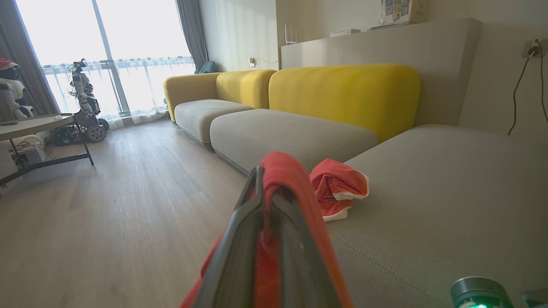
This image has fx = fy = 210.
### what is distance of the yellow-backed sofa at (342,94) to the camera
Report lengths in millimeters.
1292

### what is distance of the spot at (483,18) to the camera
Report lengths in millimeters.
994

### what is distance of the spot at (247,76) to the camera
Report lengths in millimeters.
2208

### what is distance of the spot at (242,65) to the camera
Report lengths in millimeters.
2830

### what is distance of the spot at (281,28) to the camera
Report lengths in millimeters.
2162

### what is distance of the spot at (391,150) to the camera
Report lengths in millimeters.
811

